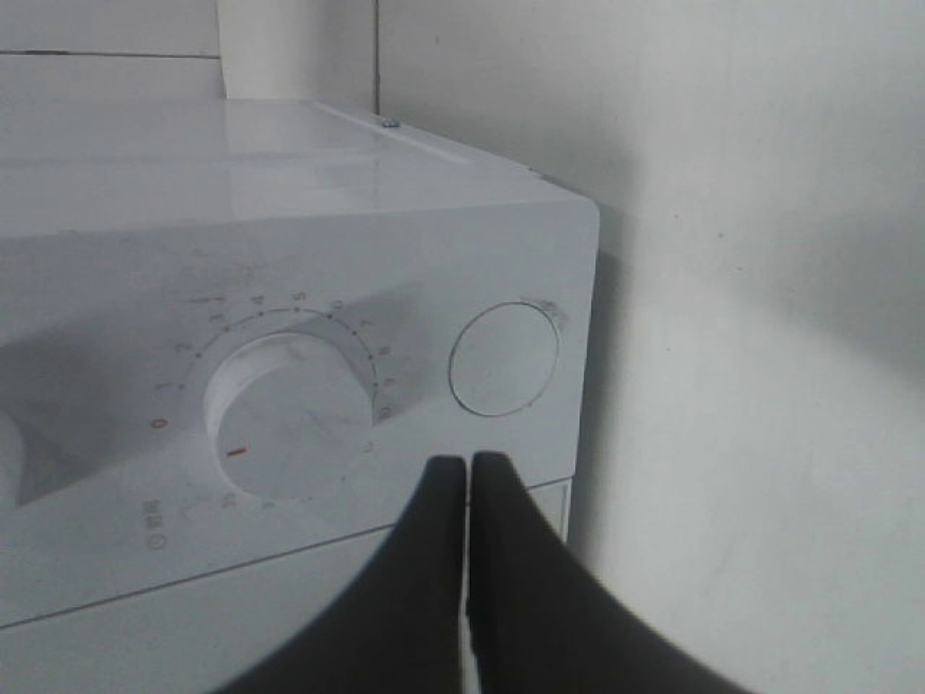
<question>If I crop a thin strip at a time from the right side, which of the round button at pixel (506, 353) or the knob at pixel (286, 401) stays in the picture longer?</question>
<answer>the knob</answer>
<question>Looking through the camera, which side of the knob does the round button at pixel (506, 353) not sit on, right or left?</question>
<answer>left</answer>
